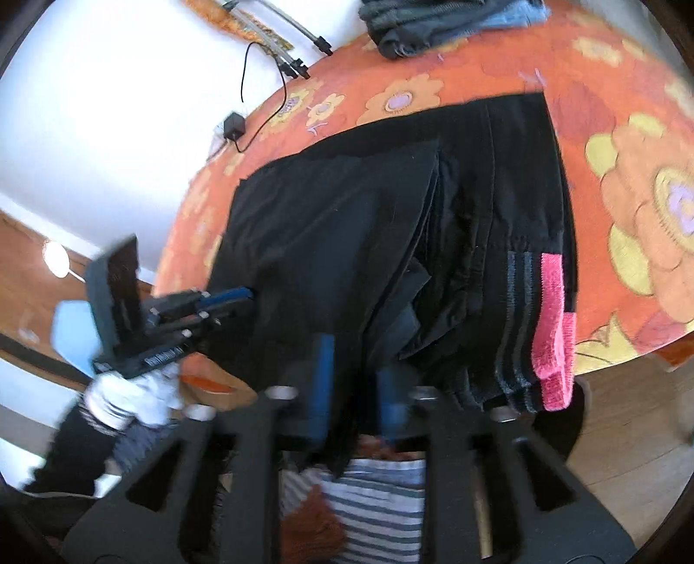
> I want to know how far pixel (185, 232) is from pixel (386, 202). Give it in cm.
56.5cm
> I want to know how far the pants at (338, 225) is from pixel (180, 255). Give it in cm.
49.6cm
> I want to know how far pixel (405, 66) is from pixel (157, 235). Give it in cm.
143.3cm
